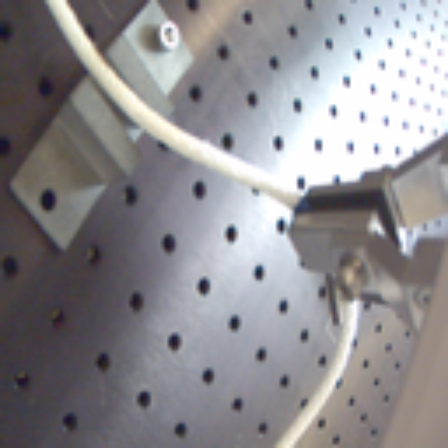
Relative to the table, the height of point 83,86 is 29mm.
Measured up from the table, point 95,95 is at 28mm.
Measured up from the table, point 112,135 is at 28mm.
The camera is 147mm above the table.
